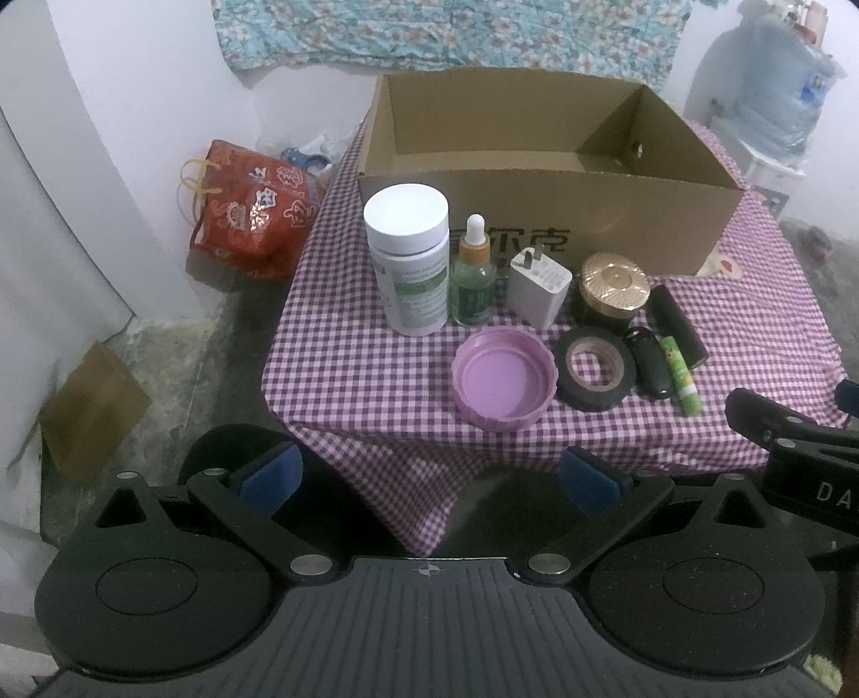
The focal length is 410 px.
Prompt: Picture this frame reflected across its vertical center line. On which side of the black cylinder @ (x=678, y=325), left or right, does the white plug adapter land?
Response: right

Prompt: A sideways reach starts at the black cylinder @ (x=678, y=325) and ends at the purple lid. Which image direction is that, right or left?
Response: left

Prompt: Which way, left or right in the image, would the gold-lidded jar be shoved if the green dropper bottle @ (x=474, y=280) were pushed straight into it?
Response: right

